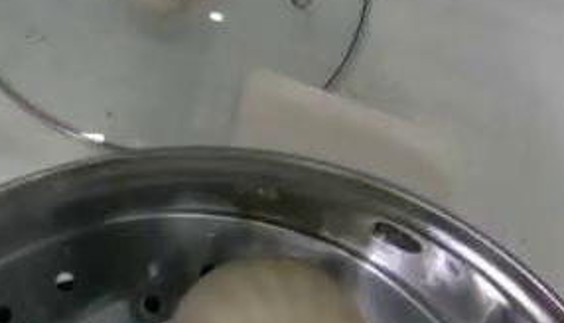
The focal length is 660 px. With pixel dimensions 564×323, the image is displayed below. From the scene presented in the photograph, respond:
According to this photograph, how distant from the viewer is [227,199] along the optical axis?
0.804 feet

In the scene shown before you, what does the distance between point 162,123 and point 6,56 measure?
10.3 cm

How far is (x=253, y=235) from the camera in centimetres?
25.0

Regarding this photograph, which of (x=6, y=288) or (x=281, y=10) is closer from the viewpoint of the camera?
(x=6, y=288)

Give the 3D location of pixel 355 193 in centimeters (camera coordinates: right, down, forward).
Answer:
(2.6, 1.2, 23.8)

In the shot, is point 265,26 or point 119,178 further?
point 265,26

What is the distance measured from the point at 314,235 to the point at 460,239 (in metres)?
0.053

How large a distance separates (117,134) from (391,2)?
0.216m

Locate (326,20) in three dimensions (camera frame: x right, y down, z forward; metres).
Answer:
(0.029, -0.094, 0.456)

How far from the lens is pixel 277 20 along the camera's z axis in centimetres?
44.8

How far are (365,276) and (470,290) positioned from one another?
38mm

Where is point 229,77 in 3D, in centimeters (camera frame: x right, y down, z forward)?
(-3.4, -5.3, 42.8)

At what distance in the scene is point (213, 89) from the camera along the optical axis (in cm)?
42.3

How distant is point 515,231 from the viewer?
0.456 meters

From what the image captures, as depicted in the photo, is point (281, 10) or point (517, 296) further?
point (281, 10)

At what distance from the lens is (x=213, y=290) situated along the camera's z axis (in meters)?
0.242

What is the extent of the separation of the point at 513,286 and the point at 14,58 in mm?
315

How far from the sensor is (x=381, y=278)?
0.249 m

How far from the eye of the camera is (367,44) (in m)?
0.466

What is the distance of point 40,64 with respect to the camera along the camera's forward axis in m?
0.401

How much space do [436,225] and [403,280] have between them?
0.026 m
